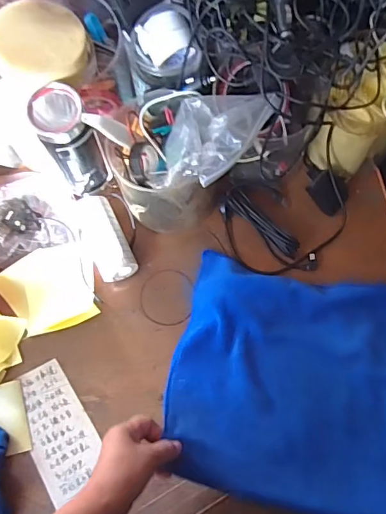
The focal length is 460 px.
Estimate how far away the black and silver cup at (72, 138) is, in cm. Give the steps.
Edge pixels: (42, 86), (95, 191)
Actual size ≈ 13.8 cm
Size in the image = √((95 − 42)² + (191 − 86)²) = 118 px
Distance = focal length × actual size ÷ size in the image = 460 × 13.8 ÷ 118 = 53.8 cm
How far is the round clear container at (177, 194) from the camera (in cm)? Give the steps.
Edge pixels: (141, 108), (194, 224)
Actual size ≈ 15.4 cm
Size in the image = √((194 − 141)² + (224 − 108)²) = 128 px
Distance = focal length × actual size ÷ size in the image = 460 × 15.4 ÷ 128 = 55.3 cm
